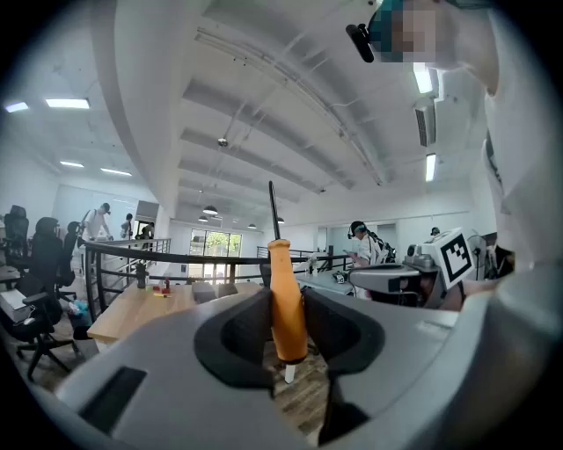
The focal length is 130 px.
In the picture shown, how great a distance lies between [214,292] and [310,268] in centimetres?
152.9

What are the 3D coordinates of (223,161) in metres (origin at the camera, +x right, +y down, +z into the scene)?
(-1.934, -2.058, 3.928)

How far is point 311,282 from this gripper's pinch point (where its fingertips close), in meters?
1.710

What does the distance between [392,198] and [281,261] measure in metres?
5.204

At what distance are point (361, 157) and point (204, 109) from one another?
147.86 inches

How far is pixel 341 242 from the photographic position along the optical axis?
18.508 feet

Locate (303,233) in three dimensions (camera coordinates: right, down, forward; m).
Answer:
(0.998, 0.456, 6.219)

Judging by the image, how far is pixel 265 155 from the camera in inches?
147.14

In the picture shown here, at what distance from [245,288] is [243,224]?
573.0 centimetres

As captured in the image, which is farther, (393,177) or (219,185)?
(219,185)

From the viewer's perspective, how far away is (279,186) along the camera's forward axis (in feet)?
18.417

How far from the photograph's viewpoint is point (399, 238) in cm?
358.0

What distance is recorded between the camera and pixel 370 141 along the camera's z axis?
8.058 ft

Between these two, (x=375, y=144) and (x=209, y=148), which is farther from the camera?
(x=209, y=148)

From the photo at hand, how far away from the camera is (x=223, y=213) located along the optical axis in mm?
6544

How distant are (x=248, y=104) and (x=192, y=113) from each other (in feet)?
4.362

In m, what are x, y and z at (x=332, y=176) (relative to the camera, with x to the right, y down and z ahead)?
(1.646, -1.566, 4.083)

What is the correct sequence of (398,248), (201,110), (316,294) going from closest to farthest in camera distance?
(316,294) < (201,110) < (398,248)

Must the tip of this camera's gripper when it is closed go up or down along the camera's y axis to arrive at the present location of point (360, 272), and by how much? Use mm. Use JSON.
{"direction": "down", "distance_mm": 24}

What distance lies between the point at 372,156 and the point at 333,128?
136.1 centimetres

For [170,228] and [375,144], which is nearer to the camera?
[375,144]

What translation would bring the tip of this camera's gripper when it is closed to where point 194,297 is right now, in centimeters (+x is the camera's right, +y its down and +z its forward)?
(-65.3, 49.0, 68.9)

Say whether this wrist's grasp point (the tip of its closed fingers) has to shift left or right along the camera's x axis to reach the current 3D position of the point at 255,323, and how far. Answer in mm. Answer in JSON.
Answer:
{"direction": "left", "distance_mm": 26}

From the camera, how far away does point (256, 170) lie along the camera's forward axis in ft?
14.730

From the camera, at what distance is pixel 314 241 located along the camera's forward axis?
5.796 meters

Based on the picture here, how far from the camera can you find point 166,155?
7.648ft

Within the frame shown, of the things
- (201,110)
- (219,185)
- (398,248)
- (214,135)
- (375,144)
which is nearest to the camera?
(201,110)
